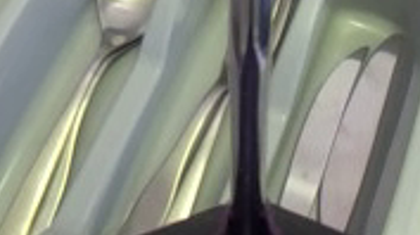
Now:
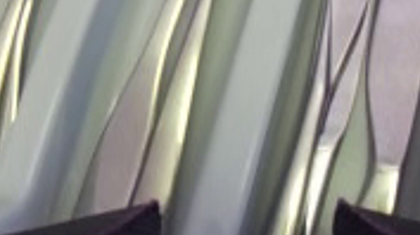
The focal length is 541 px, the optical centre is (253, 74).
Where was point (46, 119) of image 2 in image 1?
[99, 186]
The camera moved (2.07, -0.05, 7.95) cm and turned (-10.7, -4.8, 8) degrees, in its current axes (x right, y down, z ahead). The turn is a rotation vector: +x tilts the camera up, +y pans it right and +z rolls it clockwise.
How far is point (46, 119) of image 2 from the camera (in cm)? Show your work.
In image 1: (99, 186)
Lens distortion: too large to triangulate
Depth by eye ≈ 16.0 cm
